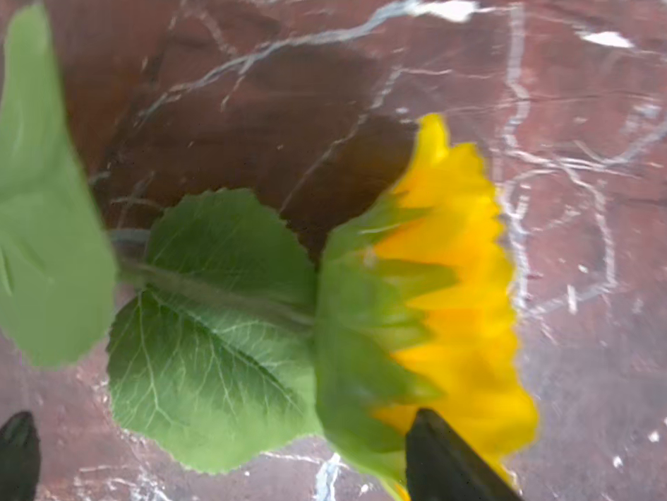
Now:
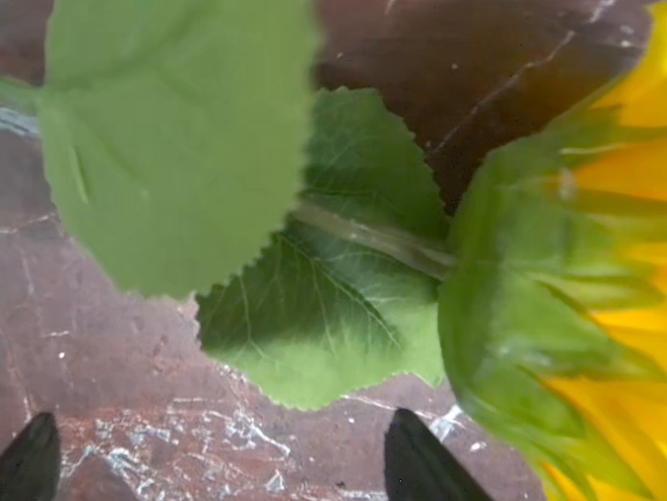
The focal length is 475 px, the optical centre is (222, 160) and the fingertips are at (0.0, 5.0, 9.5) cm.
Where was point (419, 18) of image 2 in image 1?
[247, 112]
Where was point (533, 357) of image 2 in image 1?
[362, 394]
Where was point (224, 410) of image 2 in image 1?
[128, 476]
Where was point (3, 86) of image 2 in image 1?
out of view
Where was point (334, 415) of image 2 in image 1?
[231, 469]
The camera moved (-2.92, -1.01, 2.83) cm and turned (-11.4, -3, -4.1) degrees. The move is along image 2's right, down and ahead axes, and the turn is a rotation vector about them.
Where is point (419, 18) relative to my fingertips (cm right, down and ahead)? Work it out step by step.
Same point in image 1: (247, 112)
Lens distortion: small
Without the rotation = (247, 112) rotated by (11.4, 3, 4.1) degrees = (281, 16)
Disparity in x = 281 - 419 = -138 px
Pixels from centre = 281 - 222 = 59 px
Depth = (focal length * move right - pixels from centre * move ahead) / disparity = (475 * (-2.92) - 59 * 2.83) / (-138) = (-1387 - 166.97) / (-138) = -1553.97 / (-138) = 11.3 cm
Right of the camera ≈ 4.7 cm
Down from the camera ≈ -3.2 cm
From the fingertips = (right, down, depth) - fingertips = (4.7, -3.2, 11.3) - (0.0, 5.0, 9.5) = (4.7, -8.2, 1.8) cm
If I closed now, would that point be between the fingertips? no
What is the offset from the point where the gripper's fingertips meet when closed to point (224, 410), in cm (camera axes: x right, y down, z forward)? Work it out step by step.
Same point in image 1: (128, 476)
Lens distortion: small
Without the rotation = (128, 476) rotated by (11.4, 3, 4.1) degrees = (145, 346)
Disparity in x = 145 - 224 = -79 px
Pixels from centre = 145 - 222 = -77 px
Depth = (focal length * move right - pixels from centre * move ahead) / disparity = (475 * (-2.92) - (-77) * 2.83) / (-79) = (-1387 - (-217.91)) / (-79) = -1169.09 / (-79) = 14.8 cm
Right of the camera ≈ 0.1 cm
Down from the camera ≈ 7.3 cm
From the fingertips = (right, down, depth) - fingertips = (0.1, 7.3, 14.8) - (0.0, 5.0, 9.5) = (0.1, 2.3, 5.3) cm
If I closed now, would that point be between the fingertips? no
